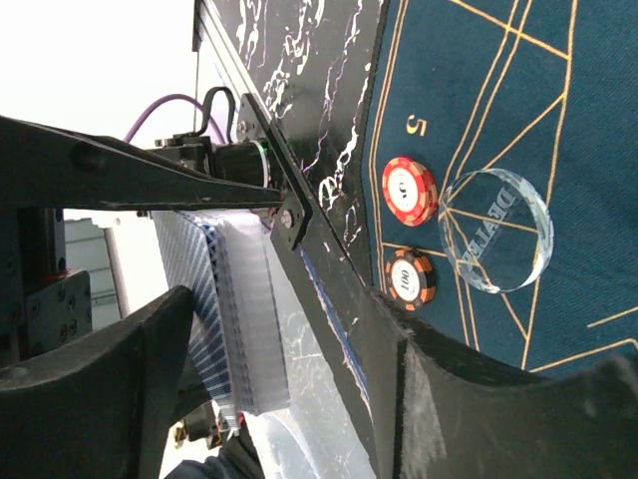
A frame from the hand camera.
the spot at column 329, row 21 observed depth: 0.340 metres
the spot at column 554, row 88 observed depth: 0.188 metres
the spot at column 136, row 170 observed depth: 0.125 metres
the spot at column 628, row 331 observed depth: 0.178 metres
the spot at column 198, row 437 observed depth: 1.038 metres
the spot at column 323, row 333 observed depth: 0.448 metres
